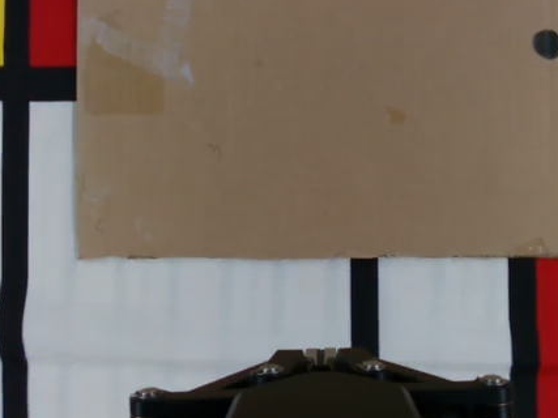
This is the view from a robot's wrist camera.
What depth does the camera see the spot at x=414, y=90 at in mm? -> Around 435 mm.
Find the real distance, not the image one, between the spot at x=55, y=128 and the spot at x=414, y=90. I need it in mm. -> The distance is about 272 mm.
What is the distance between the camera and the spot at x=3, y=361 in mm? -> Roughly 465 mm from the viewpoint.
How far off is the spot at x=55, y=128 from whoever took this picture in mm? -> Roughly 461 mm.
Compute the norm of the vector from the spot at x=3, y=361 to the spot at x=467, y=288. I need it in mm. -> Close to 354 mm.
